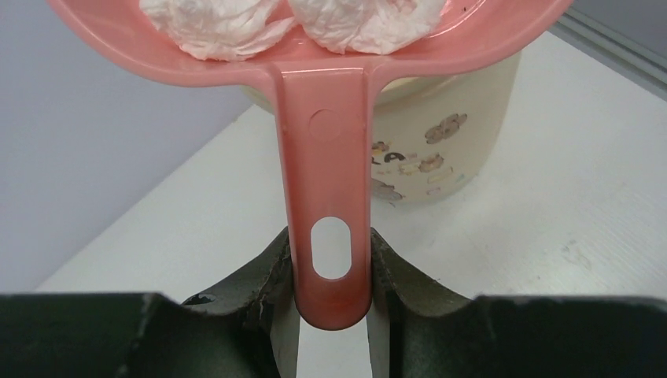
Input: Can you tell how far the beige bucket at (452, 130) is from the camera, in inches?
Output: Around 10.5 inches.
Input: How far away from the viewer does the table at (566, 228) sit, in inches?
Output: It's roughly 13.8 inches from the lens.
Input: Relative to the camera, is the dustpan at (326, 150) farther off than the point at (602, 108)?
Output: No.
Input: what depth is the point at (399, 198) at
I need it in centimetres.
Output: It's about 37.1 centimetres away.
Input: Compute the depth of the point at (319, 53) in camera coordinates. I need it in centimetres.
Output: Maybe 9.5 centimetres.
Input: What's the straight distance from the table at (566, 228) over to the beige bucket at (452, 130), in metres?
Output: About 0.188 metres.
